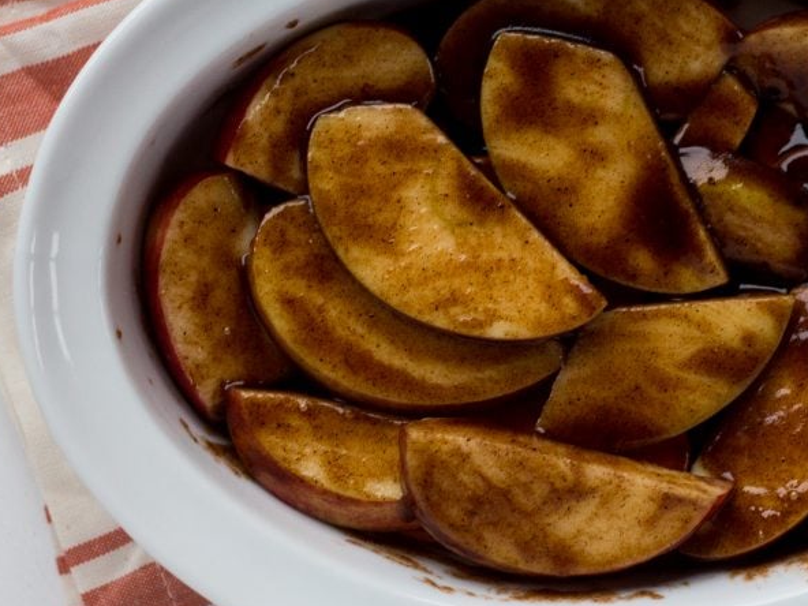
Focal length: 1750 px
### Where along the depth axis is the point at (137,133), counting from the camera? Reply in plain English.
The point at (137,133) has a depth from the camera of 0.359 meters.

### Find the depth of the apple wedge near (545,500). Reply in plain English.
The apple wedge near (545,500) sits 0.377 meters from the camera.

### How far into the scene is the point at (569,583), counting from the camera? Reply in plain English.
The point at (569,583) appears at a camera distance of 0.388 meters.

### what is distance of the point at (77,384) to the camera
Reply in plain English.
In camera coordinates, the point at (77,384) has a depth of 0.360 meters.

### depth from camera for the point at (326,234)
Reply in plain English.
The point at (326,234) has a depth from the camera of 0.374 meters.

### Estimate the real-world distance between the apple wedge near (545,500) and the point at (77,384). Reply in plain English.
The estimated distance from the point at (77,384) to the apple wedge near (545,500) is 0.100 meters.

